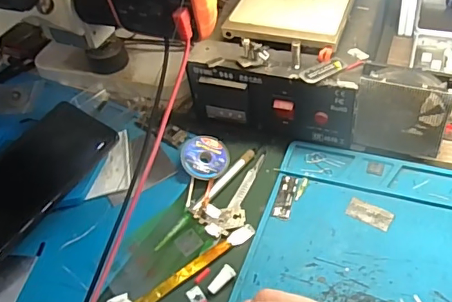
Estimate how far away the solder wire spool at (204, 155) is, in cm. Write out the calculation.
Edge pixels: (179, 157), (229, 157)
True size ≈ 4.8 cm
Size in pixels = 229 - 179 = 50 px
Focal length ≈ 480 px
Distance from the camera = focal length × true size / size in pixels = 480 × 4.8 / 50 = 46.1 cm
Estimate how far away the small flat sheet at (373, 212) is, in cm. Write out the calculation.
Edge pixels: (347, 204), (391, 223)
True size ≈ 4.1 cm
Size in pixels = √((391 - 347)² + (223 - 204)²) = 48 px
Distance from the camera = focal length × true size / size in pixels = 480 × 4.1 / 48 = 41.0 cm
